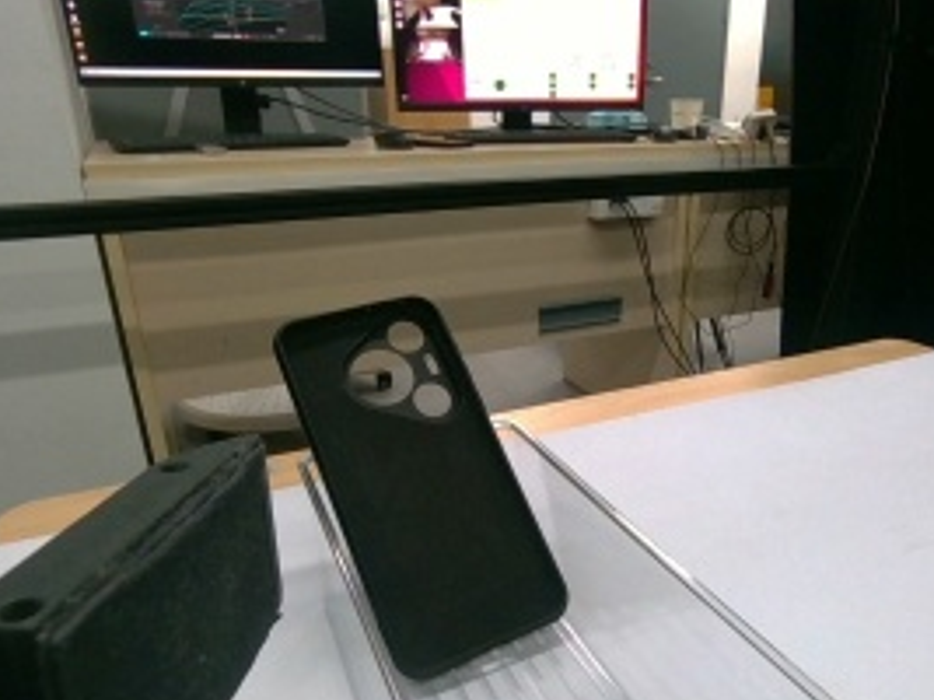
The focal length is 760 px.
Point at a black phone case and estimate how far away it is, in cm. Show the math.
Pixel: (456, 565)
Edges: (337, 312), (490, 647)
Size in the image = sqrt((490 - 337)**2 + (647 - 312)**2) = 368 px
Actual size ~ 16.5 cm
Distance from the camera = focal length * actual size / size in the image = 760 * 16.5 / 368 = 34.1 cm
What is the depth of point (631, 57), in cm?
186.0
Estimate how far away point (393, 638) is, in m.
0.297
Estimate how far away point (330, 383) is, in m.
0.335
